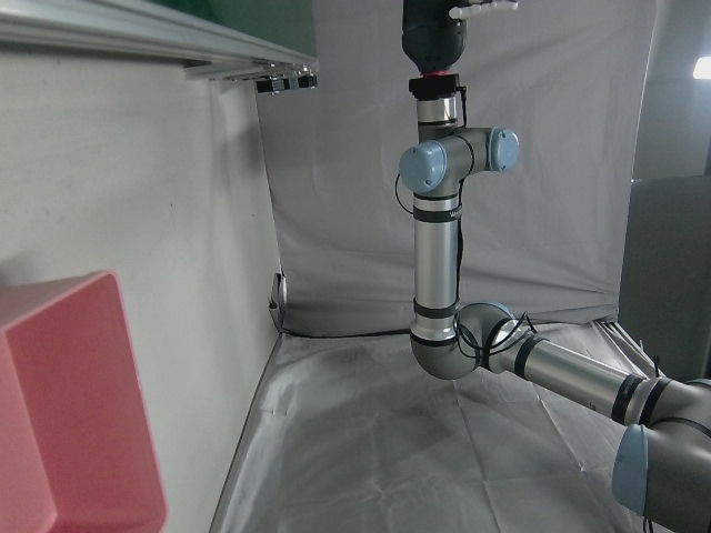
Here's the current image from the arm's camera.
**Where along the depth axis is the spot at pixel <627, 21>, counting from the camera? Use inches.**
45.9 in.

**Depth to the spot at pixel <9, 393>, please. Use inches.**
16.5 in.

**distance from camera to the spot at pixel <602, 247>? Use inches.**
53.4 in.

**What depth would a depth sensor at the camera report for the spot at pixel <61, 69>? Use inches.**
20.2 in.

**Tell me if the spot at pixel <376, 325> is farther away than the spot at pixel <243, 351>.**
Yes.

**What's the camera depth reading for the spot at pixel <456, 395>? Use inches.**
45.1 in.

